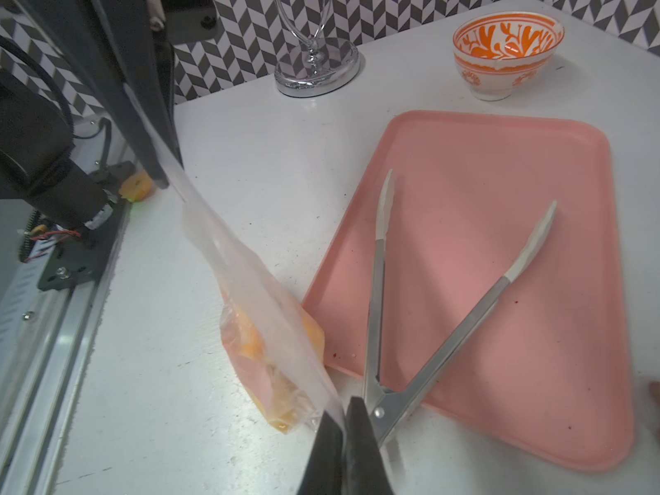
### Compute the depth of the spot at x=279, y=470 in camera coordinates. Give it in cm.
roughly 17.6 cm

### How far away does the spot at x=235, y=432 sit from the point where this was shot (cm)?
roughly 19.4 cm

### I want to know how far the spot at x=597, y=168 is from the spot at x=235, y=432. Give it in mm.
roughly 395 mm

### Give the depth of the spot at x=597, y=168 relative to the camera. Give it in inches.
roughly 11.0 in

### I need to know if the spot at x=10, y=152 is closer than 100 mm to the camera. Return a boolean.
false

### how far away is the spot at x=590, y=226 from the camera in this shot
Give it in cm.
roughly 24.1 cm

